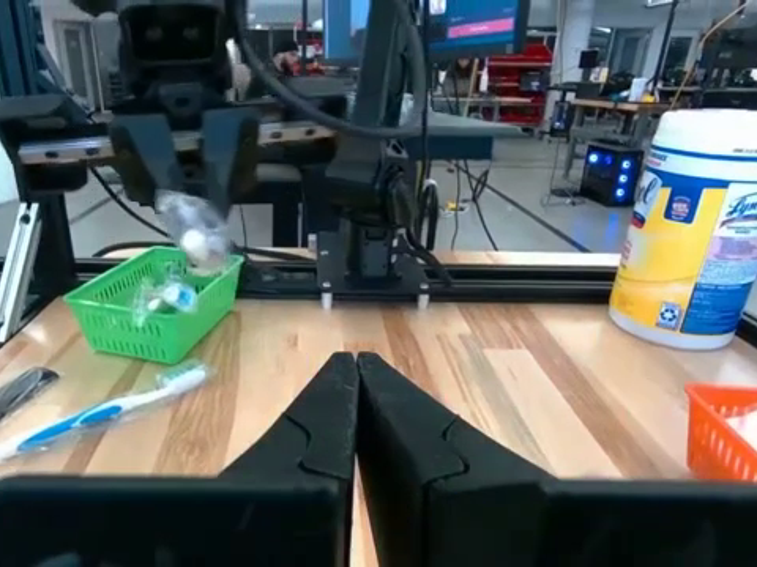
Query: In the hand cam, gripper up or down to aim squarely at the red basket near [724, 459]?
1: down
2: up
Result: 1
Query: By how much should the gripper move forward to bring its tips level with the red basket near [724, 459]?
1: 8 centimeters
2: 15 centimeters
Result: 2
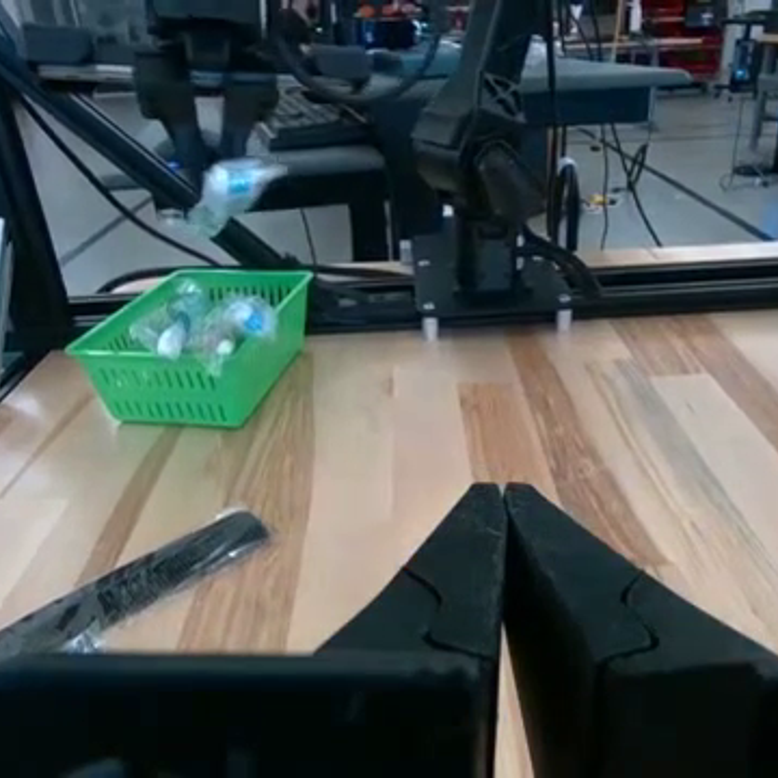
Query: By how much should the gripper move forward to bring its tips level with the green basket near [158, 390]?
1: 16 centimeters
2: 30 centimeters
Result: 2
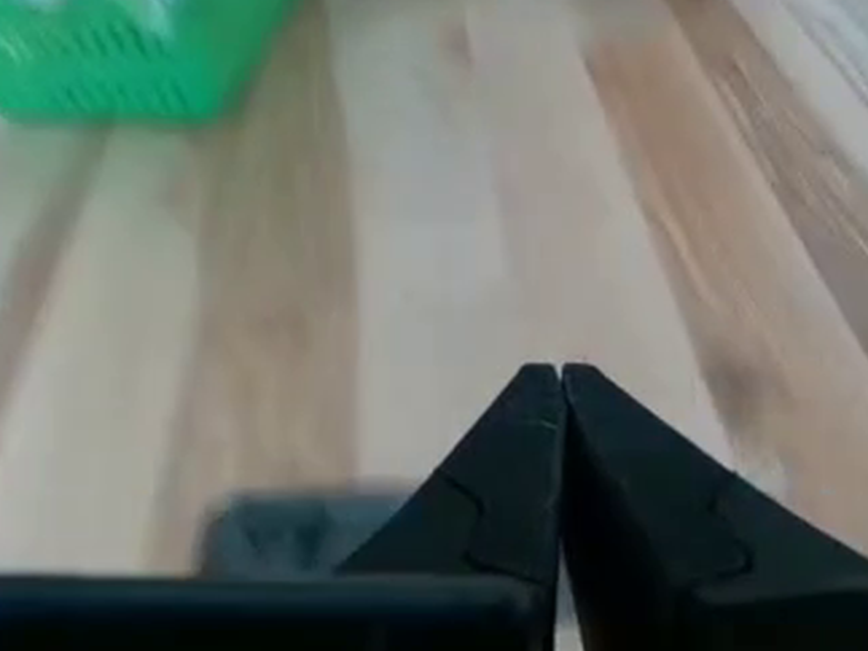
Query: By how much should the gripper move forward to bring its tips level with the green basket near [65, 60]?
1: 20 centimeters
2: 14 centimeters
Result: 1
